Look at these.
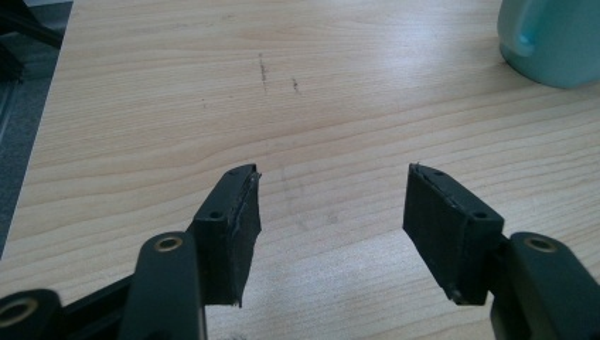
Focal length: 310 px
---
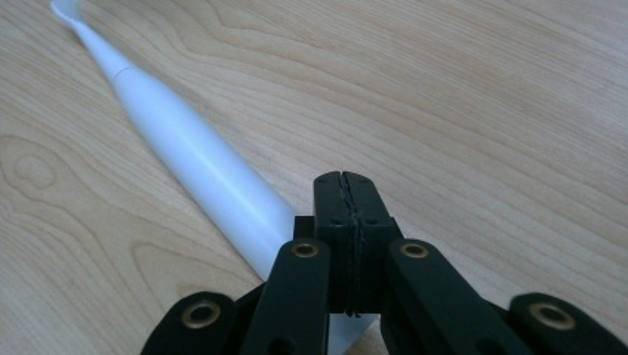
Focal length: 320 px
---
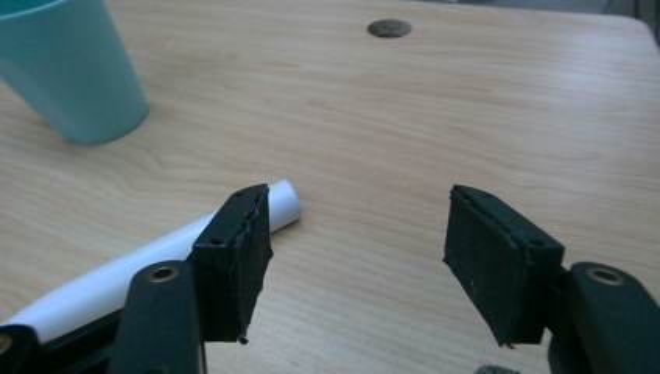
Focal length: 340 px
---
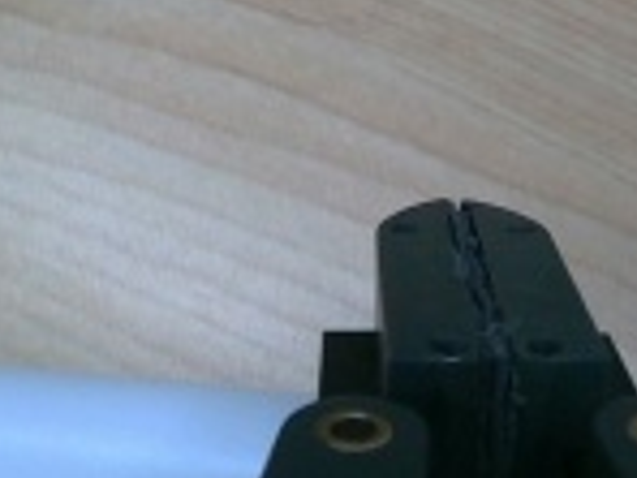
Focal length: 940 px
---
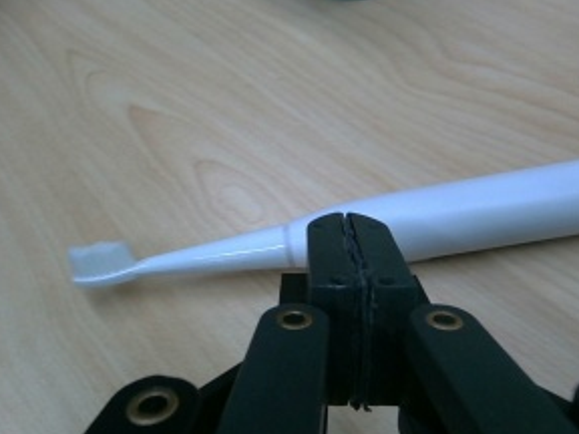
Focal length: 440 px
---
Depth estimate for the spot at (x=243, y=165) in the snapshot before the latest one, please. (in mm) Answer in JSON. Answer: {"result_mm": 147}
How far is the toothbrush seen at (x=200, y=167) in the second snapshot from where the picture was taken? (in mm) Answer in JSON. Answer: {"result_mm": 132}
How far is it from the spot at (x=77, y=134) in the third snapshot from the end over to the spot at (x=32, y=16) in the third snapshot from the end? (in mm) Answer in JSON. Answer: {"result_mm": 92}
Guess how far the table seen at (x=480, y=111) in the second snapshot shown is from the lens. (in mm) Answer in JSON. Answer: {"result_mm": 151}
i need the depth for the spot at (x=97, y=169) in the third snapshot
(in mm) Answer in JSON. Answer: {"result_mm": 252}
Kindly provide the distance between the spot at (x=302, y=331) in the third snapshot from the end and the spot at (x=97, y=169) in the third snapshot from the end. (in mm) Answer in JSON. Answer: {"result_mm": 202}
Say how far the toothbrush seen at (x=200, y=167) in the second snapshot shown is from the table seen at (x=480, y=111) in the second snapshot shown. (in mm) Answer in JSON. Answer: {"result_mm": 129}
